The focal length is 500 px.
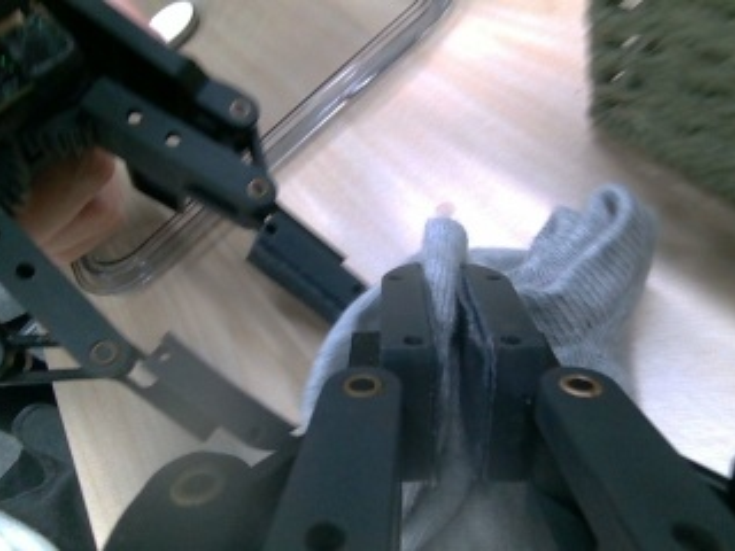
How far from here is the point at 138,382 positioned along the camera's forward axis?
125 millimetres

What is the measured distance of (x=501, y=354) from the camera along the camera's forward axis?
2.64 inches

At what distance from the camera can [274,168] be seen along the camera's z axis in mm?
204

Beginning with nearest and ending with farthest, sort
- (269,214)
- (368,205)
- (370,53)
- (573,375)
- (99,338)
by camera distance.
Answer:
(573,375) → (99,338) → (269,214) → (368,205) → (370,53)

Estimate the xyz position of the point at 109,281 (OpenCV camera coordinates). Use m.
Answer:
(-0.102, 0.002, 0.202)

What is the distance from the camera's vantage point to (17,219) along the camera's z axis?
142 millimetres

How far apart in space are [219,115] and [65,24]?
0.038 m

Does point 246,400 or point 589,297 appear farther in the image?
point 246,400

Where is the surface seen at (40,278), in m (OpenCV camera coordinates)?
(-0.067, 0.001, 0.106)

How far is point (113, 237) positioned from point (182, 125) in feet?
0.359

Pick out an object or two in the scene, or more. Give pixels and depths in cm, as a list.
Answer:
- grey sock [586, 260]: 8.4 cm

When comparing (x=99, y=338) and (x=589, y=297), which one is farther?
(x=99, y=338)

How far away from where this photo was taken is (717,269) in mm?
121

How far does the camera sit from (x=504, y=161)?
16.1 cm

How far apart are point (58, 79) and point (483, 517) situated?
12.5cm

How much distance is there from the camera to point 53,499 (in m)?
0.265

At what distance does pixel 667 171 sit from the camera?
137 mm

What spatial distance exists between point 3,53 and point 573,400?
0.117 meters
